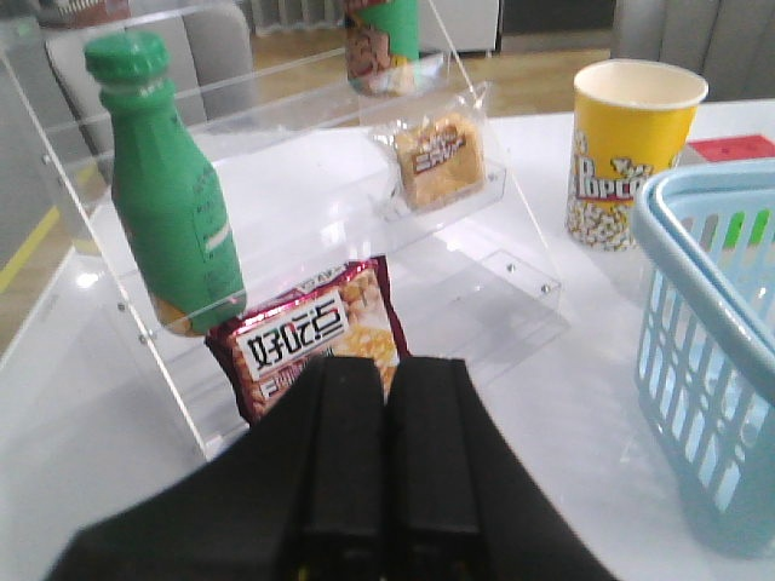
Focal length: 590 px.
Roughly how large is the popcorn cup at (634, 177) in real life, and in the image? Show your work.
Actual size: about 19.3 cm
Endpoints: (630, 247), (642, 60)
Apparent size = sqrt((642 - 630)^2 + (247 - 60)^2) = 187 px
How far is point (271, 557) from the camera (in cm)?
6.1
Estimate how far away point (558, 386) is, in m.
0.508
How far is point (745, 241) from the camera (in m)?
0.443
